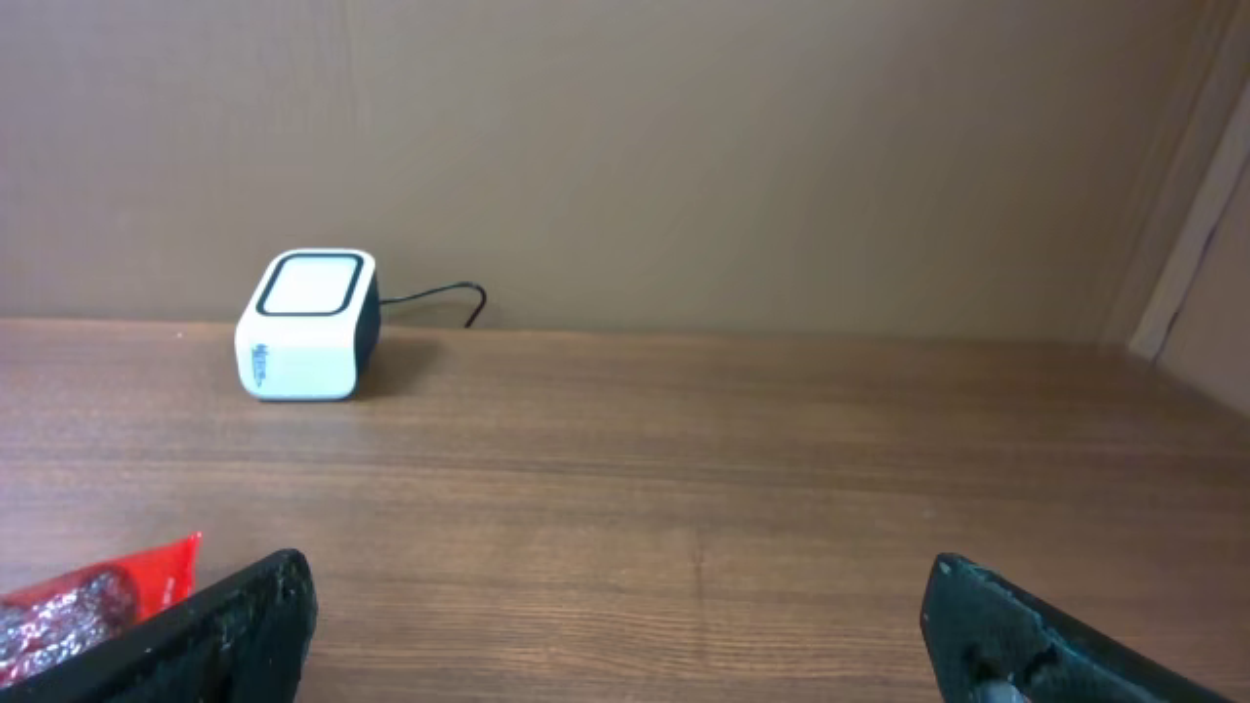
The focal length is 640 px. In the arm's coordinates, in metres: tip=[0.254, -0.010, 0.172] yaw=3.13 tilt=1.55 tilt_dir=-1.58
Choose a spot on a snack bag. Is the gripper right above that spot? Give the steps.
Snack bag: pixel (71, 612)
Spot straight below the gripper: below the picture
Gap right in the picture ≈ -0.220 m
Gap up in the picture ≈ 0.113 m
Picture right, in the arm's axes = (cos(yaw), sin(yaw)) = (cos(3.13), sin(3.13)) = (-1.000, 0.012)
Picture up, in the arm's axes = (-sin(yaw), cos(yaw)) = (-0.012, -1.000)
Move = gap right × picture right + gap up × picture up = -0.220 × (-1.000, 0.012) + 0.113 × (-0.012, -1.000) = (0.219, -0.116) m
Goal = tip + move = (0.254, -0.010) + (0.219, -0.116) = (0.473, -0.126) m
Length of the move = √(0.219² + (-0.116)²) = 0.248 m
Lined up (within 0.02 m)? 0.248 ≥ 0.02, so no
